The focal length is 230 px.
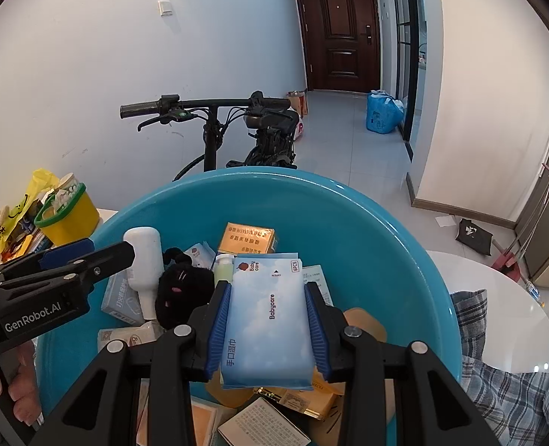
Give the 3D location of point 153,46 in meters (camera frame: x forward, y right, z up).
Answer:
(0.683, -0.515, 0.781)

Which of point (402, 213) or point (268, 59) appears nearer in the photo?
point (402, 213)

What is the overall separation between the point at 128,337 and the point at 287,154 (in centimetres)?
120.1

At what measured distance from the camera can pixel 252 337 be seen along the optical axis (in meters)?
0.098

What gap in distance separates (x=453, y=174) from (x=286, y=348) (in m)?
1.475

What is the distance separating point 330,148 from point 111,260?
2.007m

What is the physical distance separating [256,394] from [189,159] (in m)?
1.185

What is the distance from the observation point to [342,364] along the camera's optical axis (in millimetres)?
66

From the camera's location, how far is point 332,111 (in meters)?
2.558

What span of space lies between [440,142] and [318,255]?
1.240m

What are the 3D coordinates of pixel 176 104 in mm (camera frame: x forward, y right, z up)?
(480, -238, 296)

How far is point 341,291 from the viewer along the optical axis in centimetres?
19.8

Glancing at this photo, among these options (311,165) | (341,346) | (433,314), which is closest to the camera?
(341,346)

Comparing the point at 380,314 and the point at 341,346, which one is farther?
the point at 380,314

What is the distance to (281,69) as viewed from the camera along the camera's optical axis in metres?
2.154

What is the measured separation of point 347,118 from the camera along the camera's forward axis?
2.371m

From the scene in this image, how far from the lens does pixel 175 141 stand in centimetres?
99.8

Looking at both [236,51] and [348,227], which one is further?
[236,51]

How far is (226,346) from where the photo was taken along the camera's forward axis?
0.095 metres

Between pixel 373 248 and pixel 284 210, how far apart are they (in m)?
0.094

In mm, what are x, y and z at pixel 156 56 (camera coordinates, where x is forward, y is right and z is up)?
(723, -510, 749)

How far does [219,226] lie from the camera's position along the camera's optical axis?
0.831ft

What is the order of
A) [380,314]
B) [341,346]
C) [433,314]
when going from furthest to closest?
[380,314] → [433,314] → [341,346]
